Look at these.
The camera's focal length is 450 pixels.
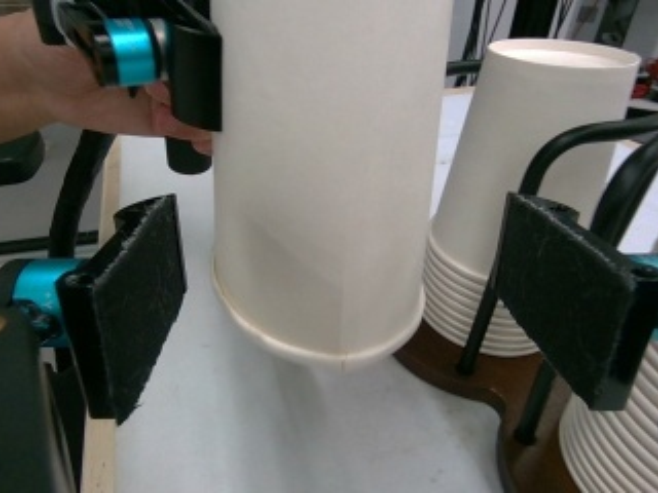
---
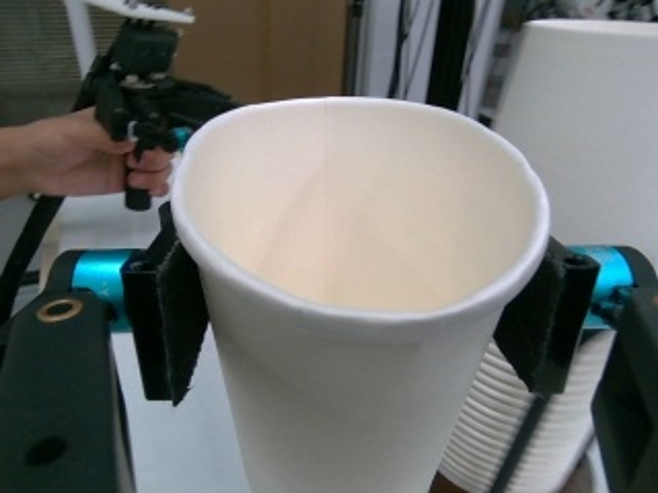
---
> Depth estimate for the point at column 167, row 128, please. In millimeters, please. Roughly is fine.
289mm
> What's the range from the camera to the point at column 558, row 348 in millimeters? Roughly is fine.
81mm
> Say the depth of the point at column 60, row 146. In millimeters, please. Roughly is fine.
334mm
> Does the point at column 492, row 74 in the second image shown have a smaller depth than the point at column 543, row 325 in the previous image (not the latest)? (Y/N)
N
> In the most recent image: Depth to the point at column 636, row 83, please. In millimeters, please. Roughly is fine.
124mm
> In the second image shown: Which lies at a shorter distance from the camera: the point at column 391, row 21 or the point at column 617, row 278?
The point at column 617, row 278
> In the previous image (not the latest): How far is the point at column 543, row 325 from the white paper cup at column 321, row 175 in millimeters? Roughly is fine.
56mm
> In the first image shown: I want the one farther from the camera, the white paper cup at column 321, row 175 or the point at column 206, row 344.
The point at column 206, row 344
